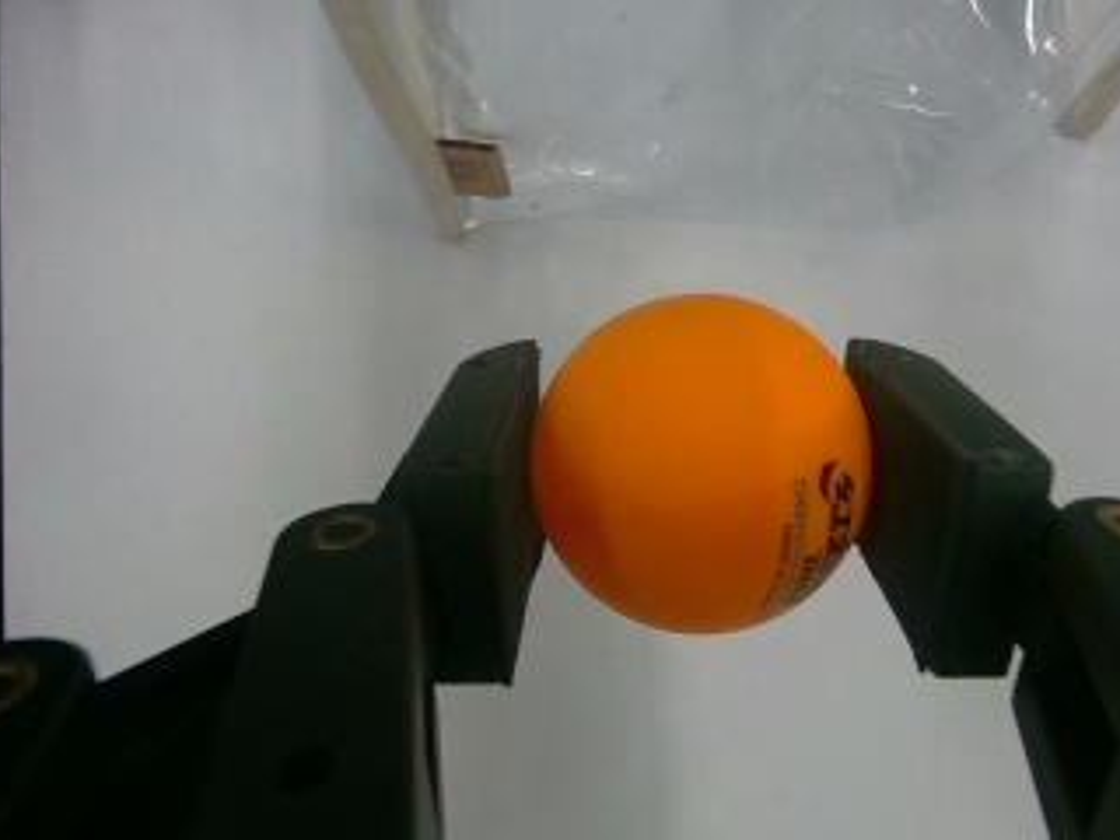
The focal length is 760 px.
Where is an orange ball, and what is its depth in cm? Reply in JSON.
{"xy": [698, 435], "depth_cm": 8.5}
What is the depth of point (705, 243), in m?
0.266
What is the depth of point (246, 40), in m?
0.284
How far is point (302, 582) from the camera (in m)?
0.066
